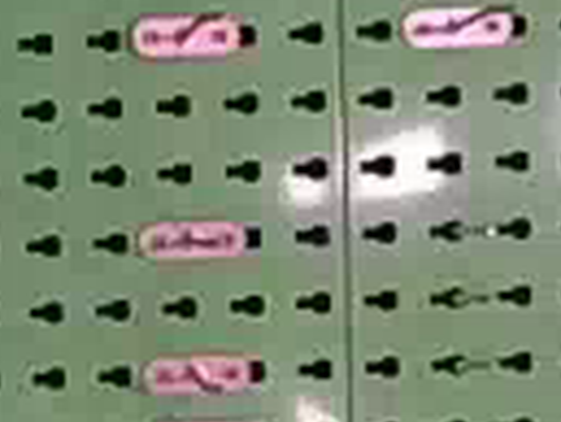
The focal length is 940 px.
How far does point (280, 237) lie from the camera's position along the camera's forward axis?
713mm

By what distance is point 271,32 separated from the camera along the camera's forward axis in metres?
0.714

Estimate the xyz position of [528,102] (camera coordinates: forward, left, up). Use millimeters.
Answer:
(751, -174, 78)

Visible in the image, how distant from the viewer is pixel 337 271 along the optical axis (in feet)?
2.367

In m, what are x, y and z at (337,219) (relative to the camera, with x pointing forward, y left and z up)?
(0.721, -0.038, -0.007)

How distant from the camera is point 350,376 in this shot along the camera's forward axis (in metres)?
0.722

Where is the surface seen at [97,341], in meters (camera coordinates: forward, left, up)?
(0.685, 0.136, -0.097)

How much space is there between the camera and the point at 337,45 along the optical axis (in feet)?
2.376

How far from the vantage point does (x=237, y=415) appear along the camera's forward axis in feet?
2.313

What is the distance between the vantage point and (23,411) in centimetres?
67.3

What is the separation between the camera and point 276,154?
71.4 centimetres

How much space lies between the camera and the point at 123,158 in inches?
27.17
